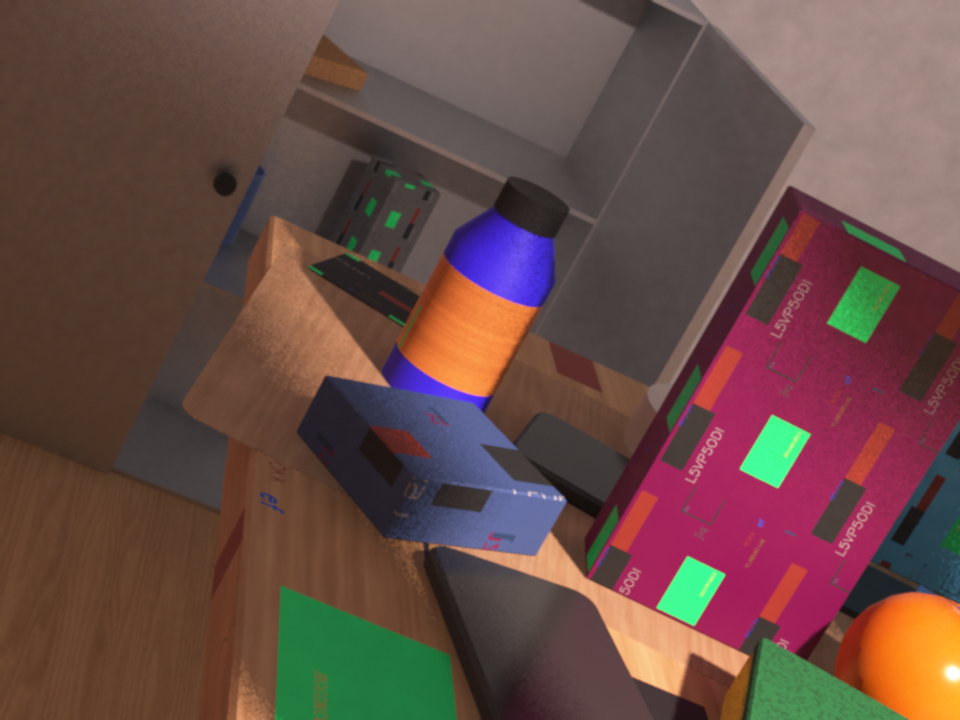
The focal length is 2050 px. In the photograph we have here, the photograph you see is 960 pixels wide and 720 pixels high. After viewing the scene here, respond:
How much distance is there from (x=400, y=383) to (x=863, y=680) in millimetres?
238

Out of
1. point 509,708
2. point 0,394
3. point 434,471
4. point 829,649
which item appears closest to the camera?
point 509,708

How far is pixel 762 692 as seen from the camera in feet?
2.330

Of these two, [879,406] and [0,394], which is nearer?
[879,406]

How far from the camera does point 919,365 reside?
0.770 metres

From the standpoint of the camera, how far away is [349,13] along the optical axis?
263.0 cm

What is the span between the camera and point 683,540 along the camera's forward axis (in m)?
0.796

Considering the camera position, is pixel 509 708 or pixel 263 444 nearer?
pixel 509 708

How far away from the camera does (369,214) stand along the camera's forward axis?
101.25 inches

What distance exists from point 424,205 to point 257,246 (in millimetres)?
1564

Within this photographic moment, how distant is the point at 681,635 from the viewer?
79.8cm

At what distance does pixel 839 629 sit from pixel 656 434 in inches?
5.92

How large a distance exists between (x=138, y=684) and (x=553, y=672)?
1.530 metres

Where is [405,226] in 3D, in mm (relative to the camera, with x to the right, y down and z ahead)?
(-94, -168, 2583)

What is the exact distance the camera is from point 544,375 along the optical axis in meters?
1.005

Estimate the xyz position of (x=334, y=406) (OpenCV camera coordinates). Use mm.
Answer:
(-55, 18, 777)

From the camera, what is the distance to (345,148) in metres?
2.699
